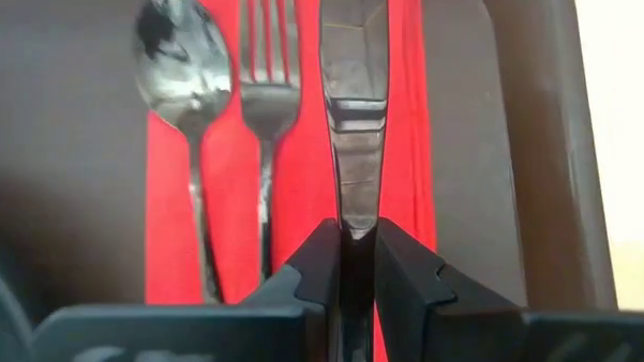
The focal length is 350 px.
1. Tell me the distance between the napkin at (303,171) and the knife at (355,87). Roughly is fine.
6 cm
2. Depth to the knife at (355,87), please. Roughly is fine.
9 cm
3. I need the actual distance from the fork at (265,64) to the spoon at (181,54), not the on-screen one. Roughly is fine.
3 cm
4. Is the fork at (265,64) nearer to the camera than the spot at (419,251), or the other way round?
the spot at (419,251)
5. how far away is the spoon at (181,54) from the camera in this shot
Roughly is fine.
14 cm
